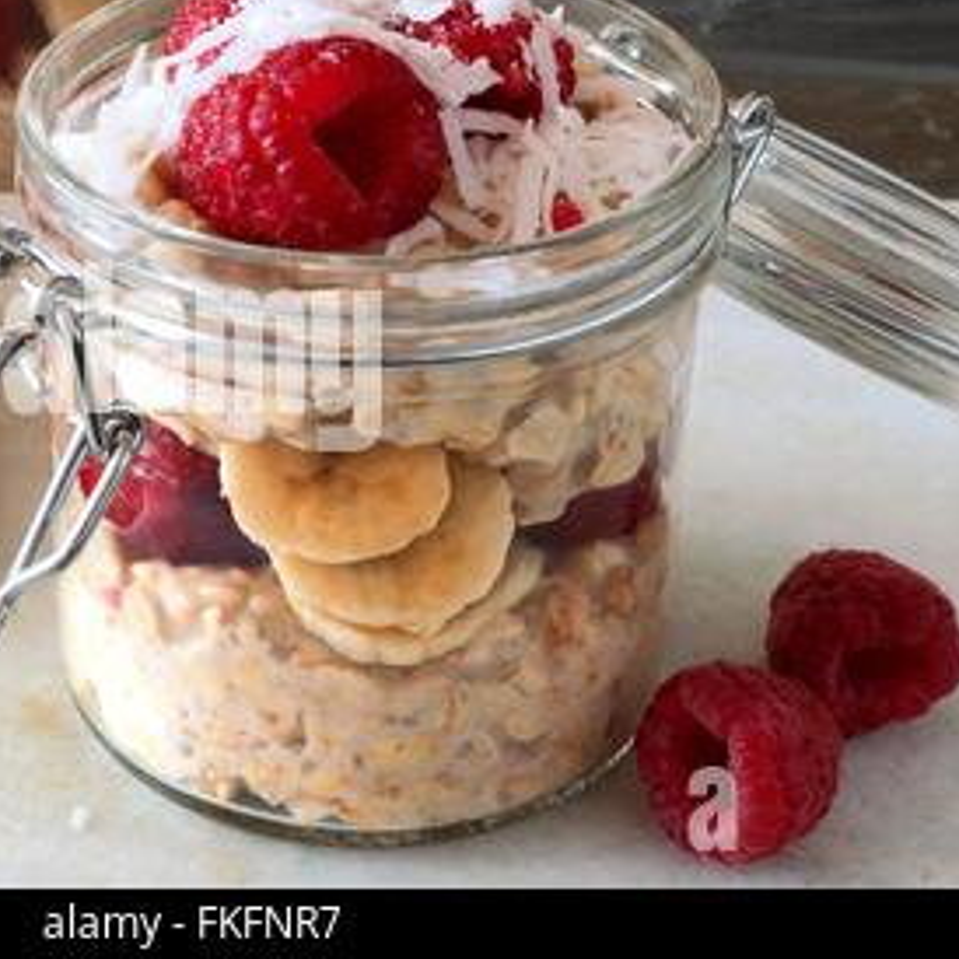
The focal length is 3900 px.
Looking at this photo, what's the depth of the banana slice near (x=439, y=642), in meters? 0.423 m
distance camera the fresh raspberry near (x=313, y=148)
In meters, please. 0.412 m
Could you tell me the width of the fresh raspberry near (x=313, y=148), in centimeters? 2.9 cm
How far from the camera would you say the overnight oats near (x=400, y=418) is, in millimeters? 411 mm
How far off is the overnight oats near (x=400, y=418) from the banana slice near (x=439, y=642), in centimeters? 2.8 cm
